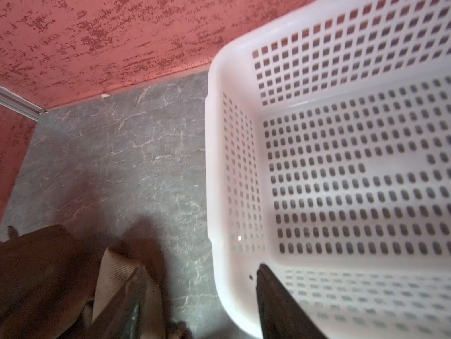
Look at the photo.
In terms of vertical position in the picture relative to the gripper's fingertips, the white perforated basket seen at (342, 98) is further up.
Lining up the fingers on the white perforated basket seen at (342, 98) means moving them 8 in right and 2 in up.
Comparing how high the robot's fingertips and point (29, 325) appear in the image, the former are higher.
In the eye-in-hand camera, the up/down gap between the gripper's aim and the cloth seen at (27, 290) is 5 in down.
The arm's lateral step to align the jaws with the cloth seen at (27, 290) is 8 in left.
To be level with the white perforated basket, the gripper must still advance 8 in.
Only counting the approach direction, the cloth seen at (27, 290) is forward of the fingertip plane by 3 in.
